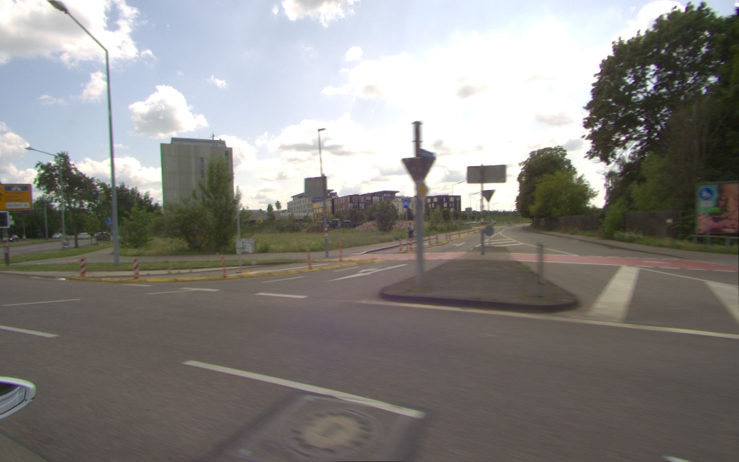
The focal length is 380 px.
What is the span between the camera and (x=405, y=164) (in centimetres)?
877

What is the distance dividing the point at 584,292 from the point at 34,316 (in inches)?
440

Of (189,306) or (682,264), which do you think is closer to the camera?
(189,306)

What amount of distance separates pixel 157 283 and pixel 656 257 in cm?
2027

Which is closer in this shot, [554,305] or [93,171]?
[554,305]

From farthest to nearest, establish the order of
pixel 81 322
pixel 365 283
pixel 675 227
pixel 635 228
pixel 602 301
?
pixel 635 228
pixel 675 227
pixel 365 283
pixel 602 301
pixel 81 322

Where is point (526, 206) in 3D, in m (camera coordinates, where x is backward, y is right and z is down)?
(-64.44, 26.65, -5.11)

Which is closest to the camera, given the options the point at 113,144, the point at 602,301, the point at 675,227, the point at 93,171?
the point at 602,301

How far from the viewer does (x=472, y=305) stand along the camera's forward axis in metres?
7.15

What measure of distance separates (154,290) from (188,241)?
17.9 metres

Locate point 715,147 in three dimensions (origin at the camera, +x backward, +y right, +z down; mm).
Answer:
(-20507, 18735, -4734)

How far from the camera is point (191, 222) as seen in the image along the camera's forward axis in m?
25.8

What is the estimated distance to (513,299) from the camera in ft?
23.7

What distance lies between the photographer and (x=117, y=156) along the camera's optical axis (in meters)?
17.4

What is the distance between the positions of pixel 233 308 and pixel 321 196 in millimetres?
14315

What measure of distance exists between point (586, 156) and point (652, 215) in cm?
1658

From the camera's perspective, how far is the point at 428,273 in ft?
36.3

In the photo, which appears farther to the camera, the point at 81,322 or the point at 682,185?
the point at 682,185

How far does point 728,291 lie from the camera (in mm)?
8719

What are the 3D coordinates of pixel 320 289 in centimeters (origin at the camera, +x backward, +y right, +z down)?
(-985, -128, 129)

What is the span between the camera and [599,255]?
1803cm

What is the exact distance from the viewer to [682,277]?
36.1 ft

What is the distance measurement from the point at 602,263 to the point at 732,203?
37.7 feet
